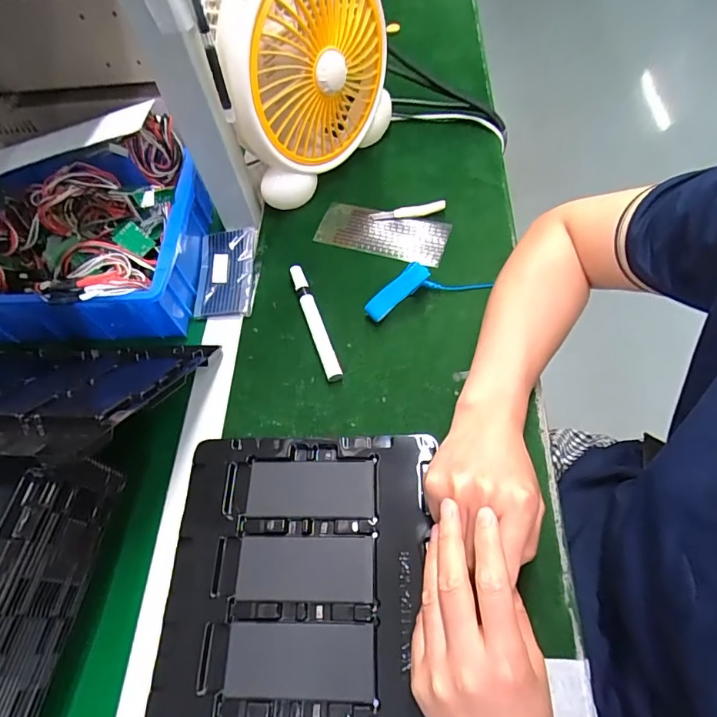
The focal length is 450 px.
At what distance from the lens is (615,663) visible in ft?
1.14

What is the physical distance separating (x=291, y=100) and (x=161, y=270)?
0.22 metres

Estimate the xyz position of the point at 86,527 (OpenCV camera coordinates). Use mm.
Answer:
(-202, 125, 337)

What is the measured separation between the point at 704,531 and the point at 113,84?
65.7cm

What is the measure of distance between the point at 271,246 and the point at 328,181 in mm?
114

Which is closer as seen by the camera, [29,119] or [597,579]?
[597,579]

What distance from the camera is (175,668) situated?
1.101ft

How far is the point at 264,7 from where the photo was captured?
41.0cm

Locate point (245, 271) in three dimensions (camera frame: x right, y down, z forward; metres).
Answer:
(-0.126, -0.097, 0.508)

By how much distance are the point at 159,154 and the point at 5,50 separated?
0.17m

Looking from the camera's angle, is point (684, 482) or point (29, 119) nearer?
point (684, 482)

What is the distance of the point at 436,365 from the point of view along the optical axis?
0.44 metres

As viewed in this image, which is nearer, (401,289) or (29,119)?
(401,289)

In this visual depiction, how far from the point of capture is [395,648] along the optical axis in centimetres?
33.3

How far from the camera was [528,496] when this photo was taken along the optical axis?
290 millimetres

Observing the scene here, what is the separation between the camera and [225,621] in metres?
0.35

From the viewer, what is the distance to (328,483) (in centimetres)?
39.5

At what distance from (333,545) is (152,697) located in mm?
164

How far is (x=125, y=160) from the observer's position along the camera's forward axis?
488 millimetres

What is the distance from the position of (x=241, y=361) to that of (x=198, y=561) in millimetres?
189

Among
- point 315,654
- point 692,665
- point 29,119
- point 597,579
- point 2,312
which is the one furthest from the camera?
point 29,119

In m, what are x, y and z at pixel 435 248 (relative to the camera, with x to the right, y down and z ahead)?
(0.088, -0.125, 0.513)

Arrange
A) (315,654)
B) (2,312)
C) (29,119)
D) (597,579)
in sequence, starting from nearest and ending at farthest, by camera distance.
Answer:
(315,654) → (597,579) → (2,312) → (29,119)
